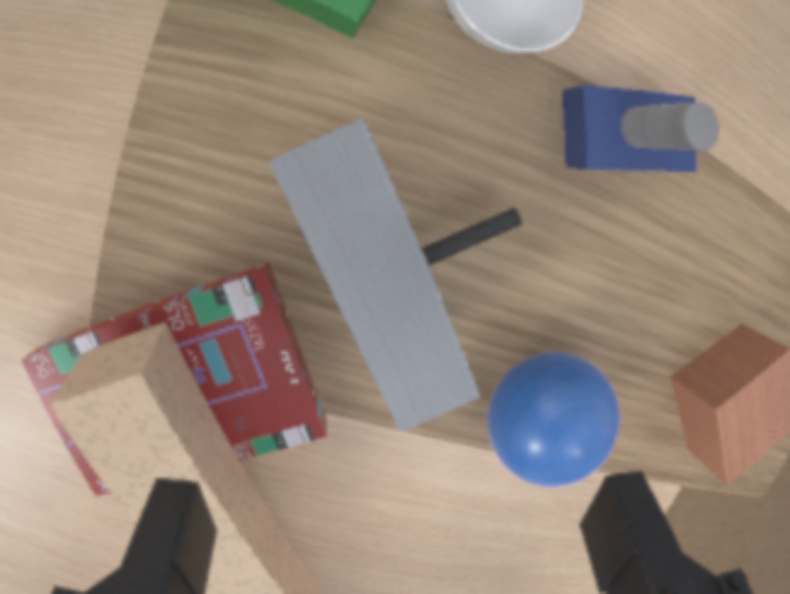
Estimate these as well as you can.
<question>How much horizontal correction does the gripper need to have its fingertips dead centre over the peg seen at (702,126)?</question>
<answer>Approx. 16.3 centimeters</answer>
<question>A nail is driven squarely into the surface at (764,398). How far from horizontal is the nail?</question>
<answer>Approx. 90°</answer>
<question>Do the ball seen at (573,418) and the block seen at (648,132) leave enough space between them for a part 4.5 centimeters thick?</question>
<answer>Yes</answer>
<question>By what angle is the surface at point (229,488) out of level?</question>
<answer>Approx. 90°</answer>
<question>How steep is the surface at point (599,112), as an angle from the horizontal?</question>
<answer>Approx. 1°</answer>
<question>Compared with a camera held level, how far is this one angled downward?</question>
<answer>Approx. 73°</answer>
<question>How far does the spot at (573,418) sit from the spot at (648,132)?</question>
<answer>Approx. 12.8 centimeters</answer>
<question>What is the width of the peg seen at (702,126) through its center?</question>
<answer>Approx. 2.0 centimeters</answer>
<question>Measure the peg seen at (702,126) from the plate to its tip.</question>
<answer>Approx. 4.8 centimeters</answer>
